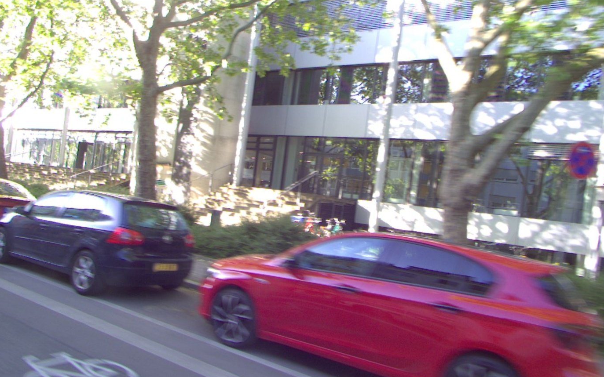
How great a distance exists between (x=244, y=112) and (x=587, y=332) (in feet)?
64.4

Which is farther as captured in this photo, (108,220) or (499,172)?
(499,172)

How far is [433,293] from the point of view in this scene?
382 centimetres

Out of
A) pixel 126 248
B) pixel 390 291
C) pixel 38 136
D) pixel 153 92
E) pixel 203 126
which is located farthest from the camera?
pixel 38 136

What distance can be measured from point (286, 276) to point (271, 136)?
2173 centimetres

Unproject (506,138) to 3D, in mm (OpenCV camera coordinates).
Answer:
(3565, -834, 7676)

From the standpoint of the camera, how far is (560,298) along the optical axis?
11.4 feet

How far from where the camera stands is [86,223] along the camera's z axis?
631 cm

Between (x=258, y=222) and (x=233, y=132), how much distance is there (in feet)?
38.9

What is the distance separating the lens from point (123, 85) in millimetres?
14035

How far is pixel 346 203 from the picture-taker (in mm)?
21885

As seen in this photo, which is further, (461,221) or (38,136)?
(38,136)

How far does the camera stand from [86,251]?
6397 millimetres

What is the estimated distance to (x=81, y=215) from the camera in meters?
6.89

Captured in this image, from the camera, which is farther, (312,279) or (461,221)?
(461,221)

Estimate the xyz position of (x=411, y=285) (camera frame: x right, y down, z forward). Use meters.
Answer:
(1.01, 0.86, 3.99)

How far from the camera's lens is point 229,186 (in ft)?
70.6

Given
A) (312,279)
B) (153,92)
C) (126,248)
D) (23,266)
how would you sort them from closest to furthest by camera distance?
(312,279) < (126,248) < (23,266) < (153,92)

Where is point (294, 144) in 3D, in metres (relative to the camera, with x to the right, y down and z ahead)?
(-0.42, -2.51, 25.90)

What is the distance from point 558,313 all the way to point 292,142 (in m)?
22.9

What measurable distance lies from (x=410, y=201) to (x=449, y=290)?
18.6 metres

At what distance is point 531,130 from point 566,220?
12.7m

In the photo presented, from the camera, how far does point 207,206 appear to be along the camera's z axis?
19082mm
